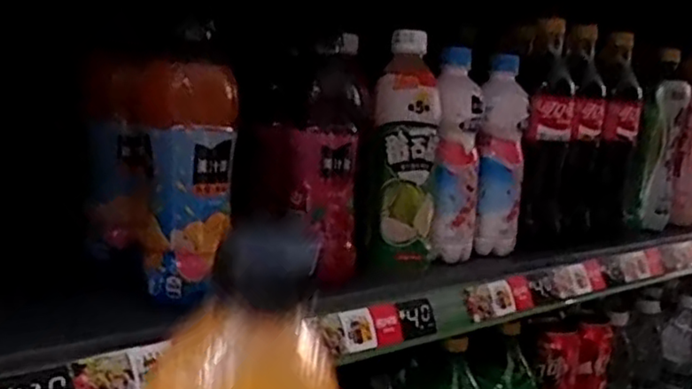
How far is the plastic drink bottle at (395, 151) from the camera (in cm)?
59.9
